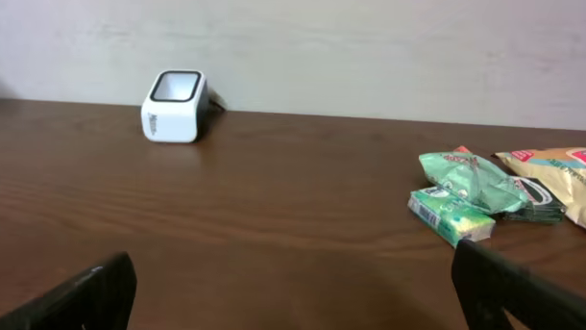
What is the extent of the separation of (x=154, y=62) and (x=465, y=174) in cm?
55.6

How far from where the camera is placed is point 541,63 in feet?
1.749

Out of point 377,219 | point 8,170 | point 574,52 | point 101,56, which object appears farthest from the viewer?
point 101,56

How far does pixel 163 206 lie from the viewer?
37.4 cm

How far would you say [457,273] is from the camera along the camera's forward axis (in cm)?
9.1

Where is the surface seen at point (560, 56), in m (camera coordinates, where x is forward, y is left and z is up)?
(0.525, -0.447, 0.182)

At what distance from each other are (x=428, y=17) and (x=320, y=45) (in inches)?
7.15

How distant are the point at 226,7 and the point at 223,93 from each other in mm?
156

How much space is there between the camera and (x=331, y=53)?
552mm

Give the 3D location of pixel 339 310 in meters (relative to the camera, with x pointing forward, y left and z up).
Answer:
(0.267, -0.040, -0.123)

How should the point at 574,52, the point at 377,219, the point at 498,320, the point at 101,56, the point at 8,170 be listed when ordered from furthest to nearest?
1. the point at 101,56
2. the point at 574,52
3. the point at 8,170
4. the point at 377,219
5. the point at 498,320

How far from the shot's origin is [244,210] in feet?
1.225

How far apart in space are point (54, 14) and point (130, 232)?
0.490m

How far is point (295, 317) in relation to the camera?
0.851 ft

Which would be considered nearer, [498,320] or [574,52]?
[498,320]

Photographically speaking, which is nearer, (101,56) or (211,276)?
(211,276)

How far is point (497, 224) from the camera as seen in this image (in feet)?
1.178

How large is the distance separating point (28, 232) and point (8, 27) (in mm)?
488

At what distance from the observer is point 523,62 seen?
0.534 meters

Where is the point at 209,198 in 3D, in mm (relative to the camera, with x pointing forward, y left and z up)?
(389, 104, -42)

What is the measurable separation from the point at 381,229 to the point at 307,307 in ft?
0.424

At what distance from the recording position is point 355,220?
362 mm

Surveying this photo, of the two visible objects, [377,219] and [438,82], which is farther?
[438,82]
